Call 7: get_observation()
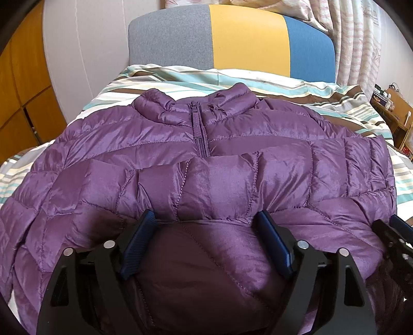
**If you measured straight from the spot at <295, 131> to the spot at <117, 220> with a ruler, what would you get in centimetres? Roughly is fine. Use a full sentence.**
The direct distance between the spot at <295, 131> and the spot at <117, 220> works out to 20 centimeters.

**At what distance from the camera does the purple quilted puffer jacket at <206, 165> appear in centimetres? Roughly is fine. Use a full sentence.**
The purple quilted puffer jacket at <206, 165> sits 11 centimeters from the camera.

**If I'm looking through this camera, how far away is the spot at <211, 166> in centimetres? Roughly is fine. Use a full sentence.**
The spot at <211, 166> lies at roughly 11 centimeters from the camera.

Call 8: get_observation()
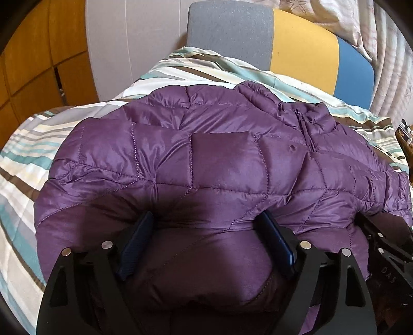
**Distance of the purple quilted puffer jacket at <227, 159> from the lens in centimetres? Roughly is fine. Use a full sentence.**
The distance from the camera to the purple quilted puffer jacket at <227, 159> comes out to 11 centimeters.

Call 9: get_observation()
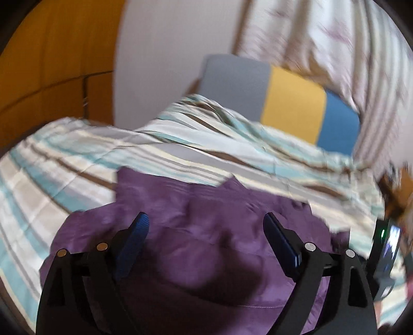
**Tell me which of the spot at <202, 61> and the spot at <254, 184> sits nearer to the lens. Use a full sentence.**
Out of the spot at <202, 61> and the spot at <254, 184>, closest to the camera is the spot at <254, 184>.

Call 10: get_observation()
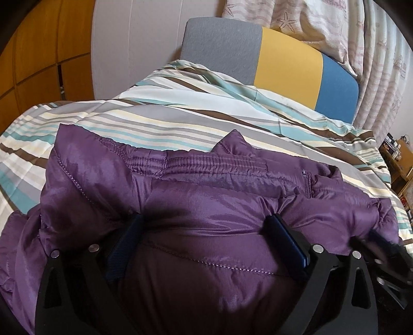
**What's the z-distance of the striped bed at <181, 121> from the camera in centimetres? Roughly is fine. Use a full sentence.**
The distance between the lens and the striped bed at <181, 121> is 26 centimeters.

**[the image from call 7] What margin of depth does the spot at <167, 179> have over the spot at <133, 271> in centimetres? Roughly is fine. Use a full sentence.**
Measured from the camera, the spot at <167, 179> sits behind the spot at <133, 271> by 5 centimeters.

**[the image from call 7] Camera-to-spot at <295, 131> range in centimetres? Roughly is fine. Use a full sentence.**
The spot at <295, 131> is at a depth of 16 centimeters.

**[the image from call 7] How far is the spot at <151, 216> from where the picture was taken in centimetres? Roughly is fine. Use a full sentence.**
The spot at <151, 216> is at a depth of 10 centimeters.

